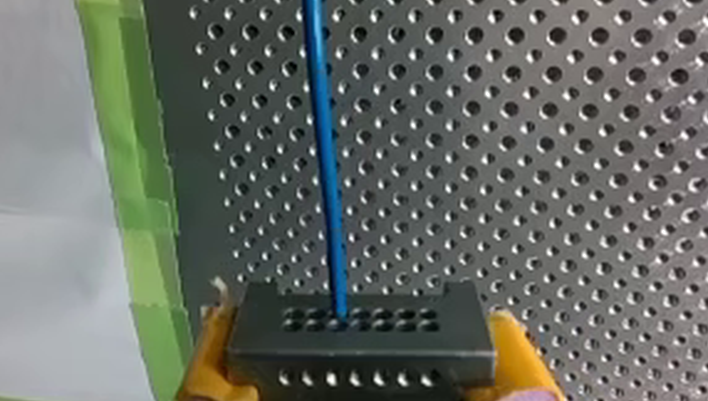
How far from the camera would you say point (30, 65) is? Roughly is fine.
45 cm.
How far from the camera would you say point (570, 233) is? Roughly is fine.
44 cm.
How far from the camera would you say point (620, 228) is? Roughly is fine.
43 cm.
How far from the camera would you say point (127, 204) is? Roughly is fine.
49 cm.
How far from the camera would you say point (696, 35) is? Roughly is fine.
36 cm.
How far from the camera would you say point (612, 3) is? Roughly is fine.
36 cm.
